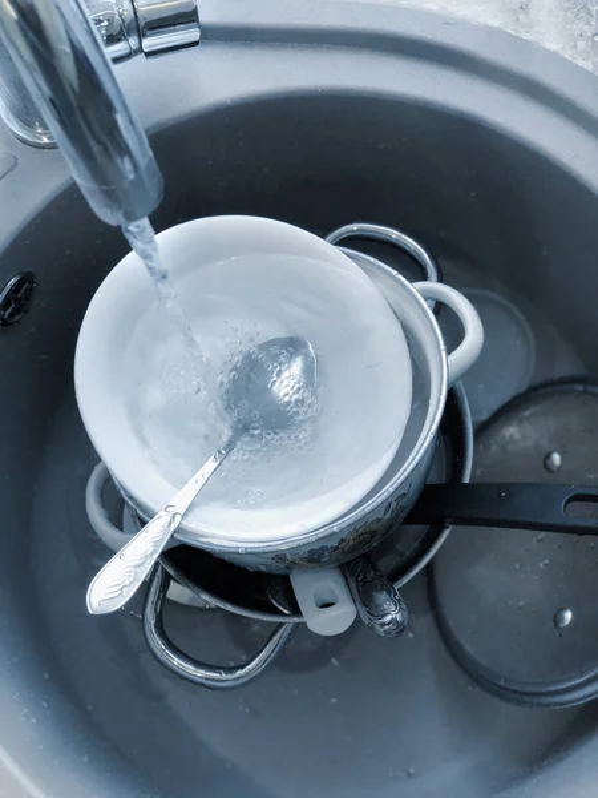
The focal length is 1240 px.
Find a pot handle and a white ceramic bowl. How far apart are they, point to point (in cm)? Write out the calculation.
Pot handle: at (188, 661), depth ≈ 63.9 cm
White ceramic bowl: at (112, 374), depth ≈ 61.8 cm
Offset across the image ≈ 15.2 cm
Depth offset = 63.9 - 61.8 = 2.1 cm
Total distance = √(offset across the image² + depth offset²) = √(15.2² + 2.1²) = 15.3 cm
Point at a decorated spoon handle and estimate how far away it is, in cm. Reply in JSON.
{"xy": [148, 544], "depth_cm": 57.2}
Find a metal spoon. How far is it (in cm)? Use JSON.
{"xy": [245, 402], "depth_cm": 64.0}
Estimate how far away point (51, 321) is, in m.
0.729
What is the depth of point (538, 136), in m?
0.678
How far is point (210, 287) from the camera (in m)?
0.651
